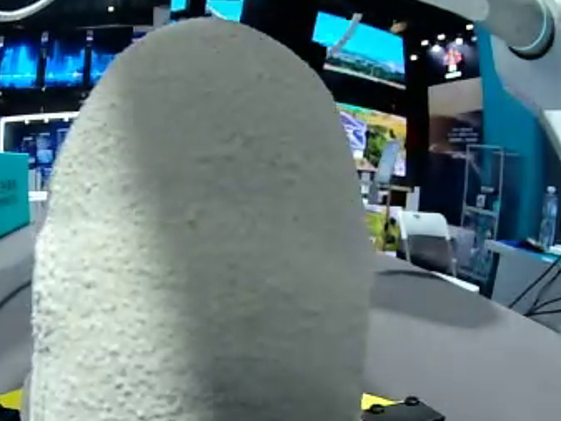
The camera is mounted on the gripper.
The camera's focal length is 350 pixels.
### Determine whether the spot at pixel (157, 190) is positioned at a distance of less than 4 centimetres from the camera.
no

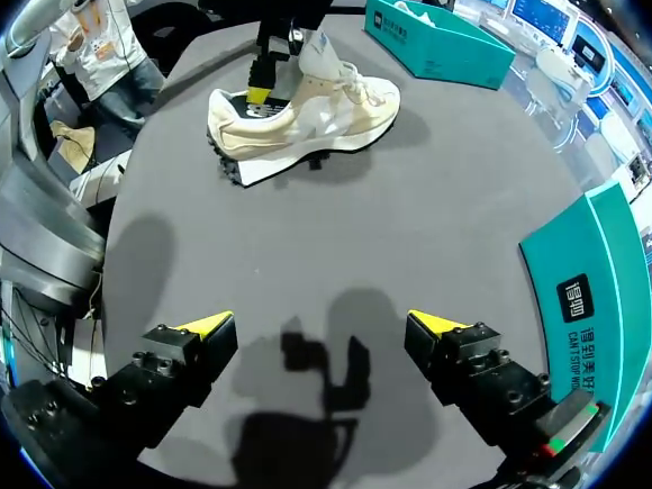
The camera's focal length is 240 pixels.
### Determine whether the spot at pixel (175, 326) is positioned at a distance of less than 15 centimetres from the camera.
no

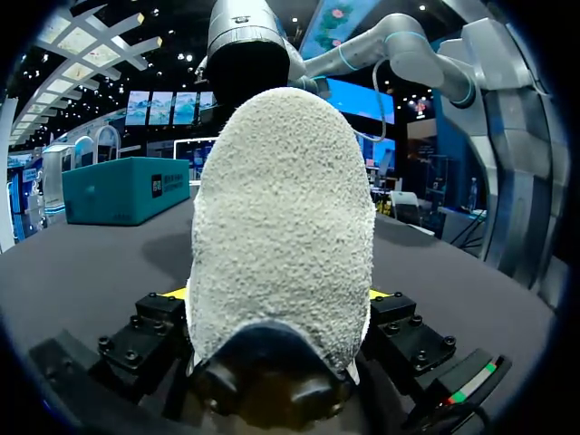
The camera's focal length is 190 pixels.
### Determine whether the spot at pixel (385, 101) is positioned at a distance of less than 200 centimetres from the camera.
no

